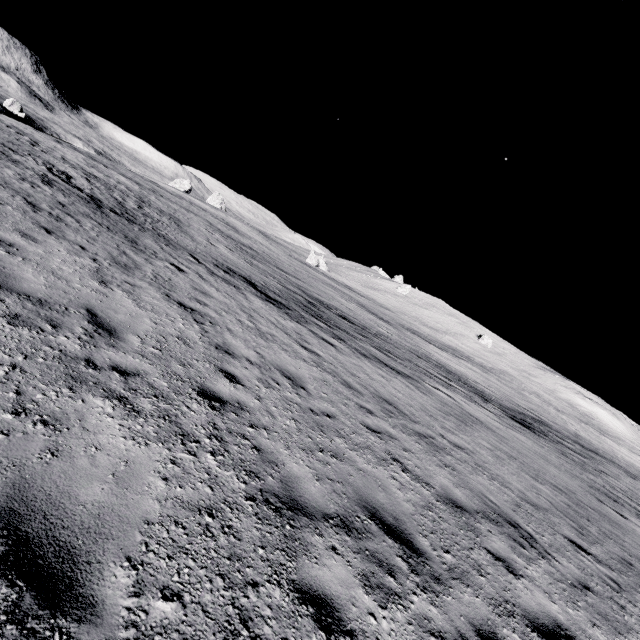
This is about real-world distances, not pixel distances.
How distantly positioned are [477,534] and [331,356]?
279 inches

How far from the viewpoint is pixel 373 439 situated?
7199 millimetres

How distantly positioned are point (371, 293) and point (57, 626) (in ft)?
243

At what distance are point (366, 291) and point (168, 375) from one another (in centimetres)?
7047

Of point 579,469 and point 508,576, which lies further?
point 579,469

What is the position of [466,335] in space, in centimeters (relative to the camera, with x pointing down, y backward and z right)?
(363, -7488, 3428)

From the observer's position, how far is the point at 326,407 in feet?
24.4

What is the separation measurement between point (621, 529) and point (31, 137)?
39.2m

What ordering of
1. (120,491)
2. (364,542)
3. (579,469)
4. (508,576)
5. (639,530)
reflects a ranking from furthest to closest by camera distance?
(579,469), (639,530), (508,576), (364,542), (120,491)

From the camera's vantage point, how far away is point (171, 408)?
4.55m

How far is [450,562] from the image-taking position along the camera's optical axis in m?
4.69

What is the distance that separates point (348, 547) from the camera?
3930mm

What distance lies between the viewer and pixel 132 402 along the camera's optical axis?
425cm

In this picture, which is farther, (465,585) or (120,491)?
(465,585)

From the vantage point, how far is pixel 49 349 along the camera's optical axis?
14.3 ft

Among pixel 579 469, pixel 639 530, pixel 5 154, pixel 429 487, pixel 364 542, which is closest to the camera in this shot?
pixel 364 542

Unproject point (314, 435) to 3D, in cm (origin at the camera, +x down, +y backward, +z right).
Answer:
(216, -598, -10)

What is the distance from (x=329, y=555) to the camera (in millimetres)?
3672

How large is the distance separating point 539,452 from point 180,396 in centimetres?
1817

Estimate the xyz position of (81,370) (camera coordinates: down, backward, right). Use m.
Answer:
(0.68, -4.30, -3.20)

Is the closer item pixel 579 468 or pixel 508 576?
pixel 508 576

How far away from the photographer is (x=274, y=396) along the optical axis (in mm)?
6574

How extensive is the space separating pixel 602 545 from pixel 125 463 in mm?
11954
